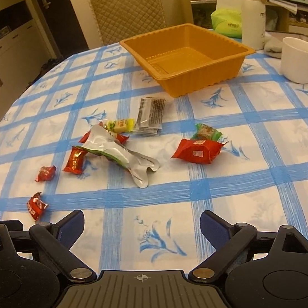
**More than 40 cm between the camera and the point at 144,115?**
No.

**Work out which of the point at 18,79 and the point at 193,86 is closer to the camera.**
The point at 193,86.

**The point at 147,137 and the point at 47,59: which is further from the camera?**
The point at 47,59.

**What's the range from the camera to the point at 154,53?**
53.4 cm.

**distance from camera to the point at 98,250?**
22.8 cm.

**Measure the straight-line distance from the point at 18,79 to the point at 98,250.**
274.7 cm.

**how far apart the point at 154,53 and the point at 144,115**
29.4 cm.

